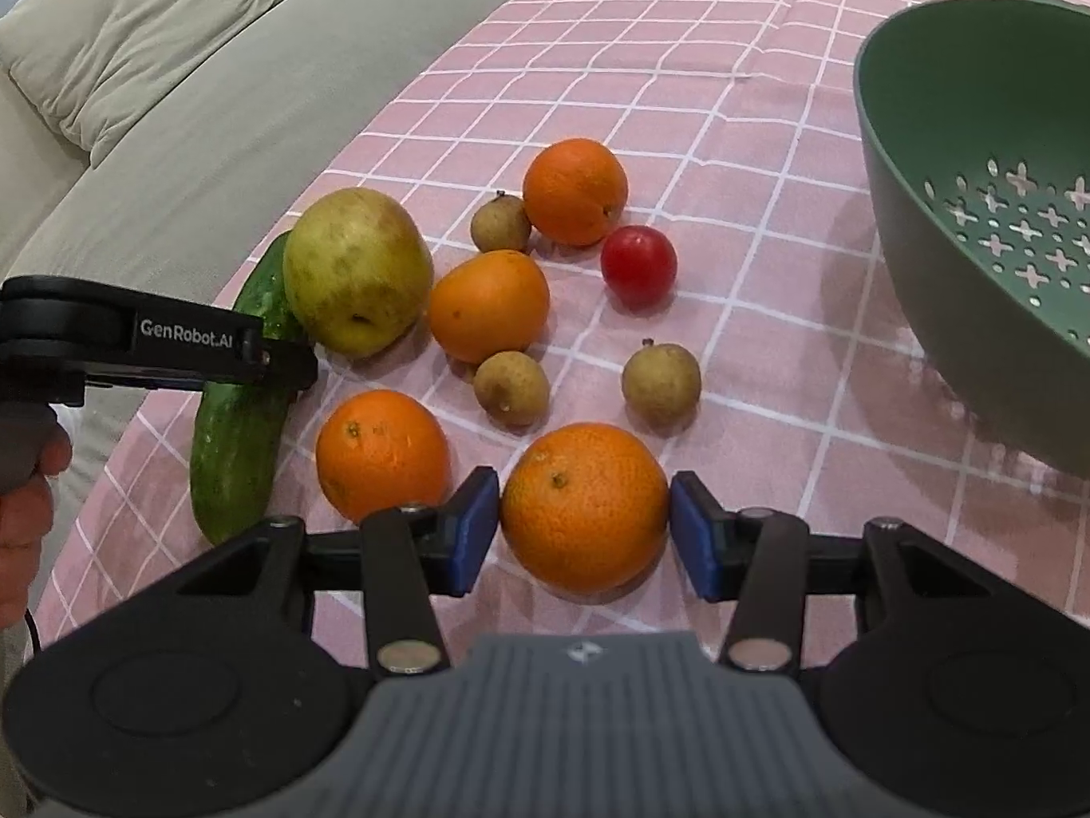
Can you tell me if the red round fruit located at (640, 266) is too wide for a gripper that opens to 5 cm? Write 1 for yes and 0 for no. 0
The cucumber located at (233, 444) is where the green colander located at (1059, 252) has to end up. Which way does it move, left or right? Left.
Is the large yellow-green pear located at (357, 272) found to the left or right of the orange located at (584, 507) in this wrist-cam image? Left.
